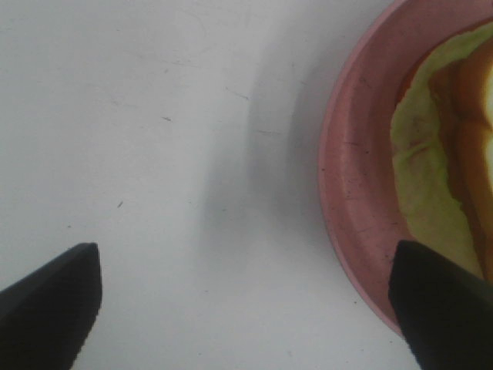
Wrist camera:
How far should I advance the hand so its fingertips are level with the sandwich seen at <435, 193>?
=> Approximately 2.6 inches.
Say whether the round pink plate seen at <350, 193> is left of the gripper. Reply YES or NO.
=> NO.
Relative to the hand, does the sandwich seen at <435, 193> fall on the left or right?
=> Right.
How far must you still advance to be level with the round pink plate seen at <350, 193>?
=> Approximately 3.3 inches.
